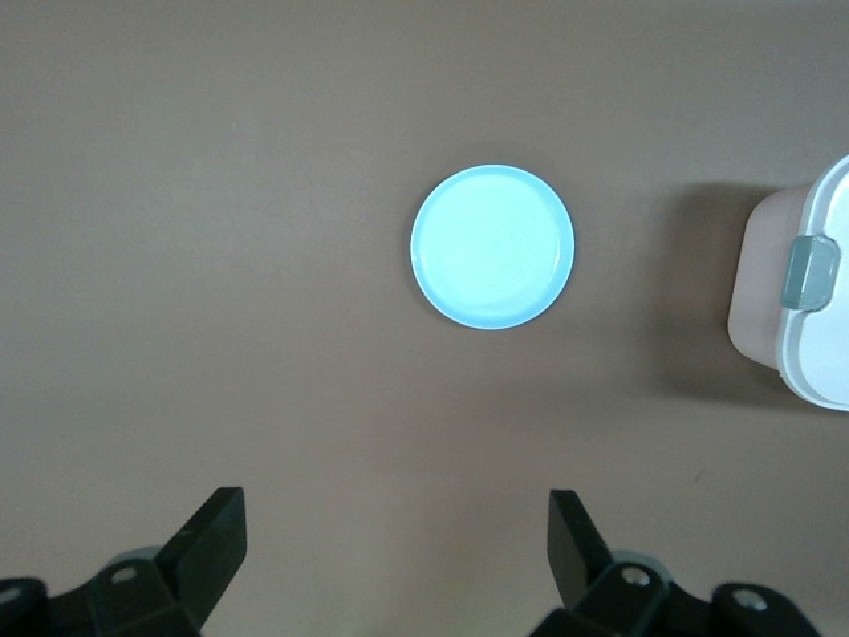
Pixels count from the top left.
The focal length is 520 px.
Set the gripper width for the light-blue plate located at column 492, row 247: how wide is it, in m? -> 0.185 m
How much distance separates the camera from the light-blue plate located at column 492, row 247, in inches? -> 23.5 in
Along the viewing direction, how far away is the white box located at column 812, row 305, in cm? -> 45.0 cm
